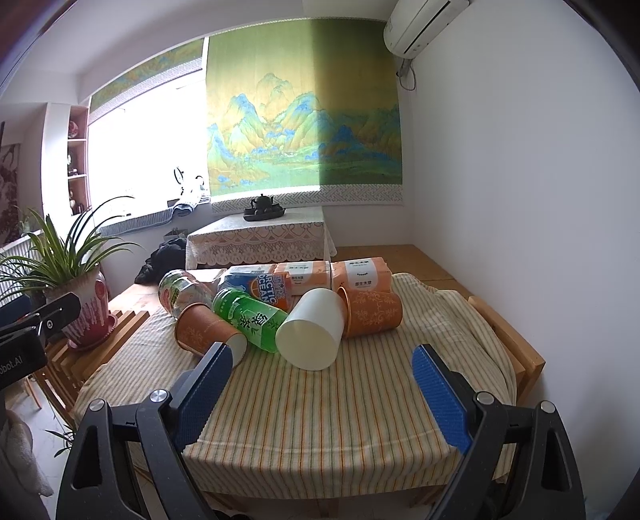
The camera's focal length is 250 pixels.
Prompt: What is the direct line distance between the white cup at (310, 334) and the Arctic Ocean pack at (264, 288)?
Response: About 16.7 centimeters

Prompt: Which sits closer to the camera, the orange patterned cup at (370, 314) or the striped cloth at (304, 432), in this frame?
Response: The striped cloth

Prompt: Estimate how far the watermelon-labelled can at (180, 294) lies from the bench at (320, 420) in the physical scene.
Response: About 27.9 centimeters

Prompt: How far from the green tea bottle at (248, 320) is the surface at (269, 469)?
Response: About 18.9 centimeters

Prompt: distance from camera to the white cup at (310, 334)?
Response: About 26.6 centimeters

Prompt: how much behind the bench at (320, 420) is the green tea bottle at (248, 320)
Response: About 9.0 centimeters

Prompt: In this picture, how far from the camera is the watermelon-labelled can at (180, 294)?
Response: About 34.3 centimeters

